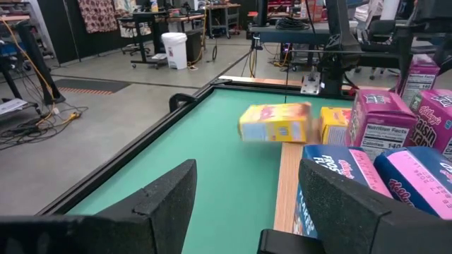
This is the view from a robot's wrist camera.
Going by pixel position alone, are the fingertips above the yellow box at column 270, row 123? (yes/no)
No.
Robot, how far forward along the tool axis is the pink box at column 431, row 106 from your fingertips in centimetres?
Approx. 14.2 cm.
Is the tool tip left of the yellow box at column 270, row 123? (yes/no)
yes
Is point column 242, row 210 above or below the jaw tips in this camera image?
Point column 242, row 210 appears below the jaw tips in the camera image.
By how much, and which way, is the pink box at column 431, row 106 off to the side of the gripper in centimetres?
I'd say 20.8 cm right.
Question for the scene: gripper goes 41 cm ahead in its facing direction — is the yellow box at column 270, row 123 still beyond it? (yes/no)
no
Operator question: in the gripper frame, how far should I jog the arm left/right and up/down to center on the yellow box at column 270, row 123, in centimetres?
Move the gripper 6.3 cm right and 7.0 cm down.
